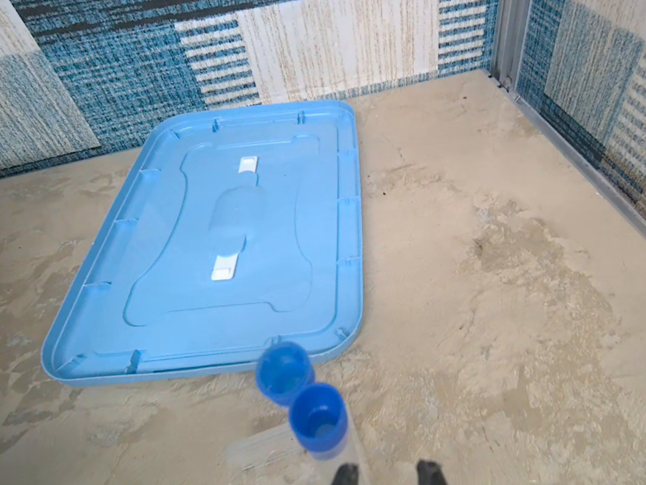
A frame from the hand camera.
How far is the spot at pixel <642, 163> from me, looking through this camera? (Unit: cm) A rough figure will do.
37 cm.
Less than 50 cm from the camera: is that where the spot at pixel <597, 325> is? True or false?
True.
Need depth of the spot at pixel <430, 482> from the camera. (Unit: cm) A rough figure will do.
8 cm.
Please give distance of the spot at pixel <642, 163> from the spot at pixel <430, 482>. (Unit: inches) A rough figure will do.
17 in.
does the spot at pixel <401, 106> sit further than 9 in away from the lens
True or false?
True.
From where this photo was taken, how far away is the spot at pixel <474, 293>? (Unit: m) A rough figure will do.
0.31 m.
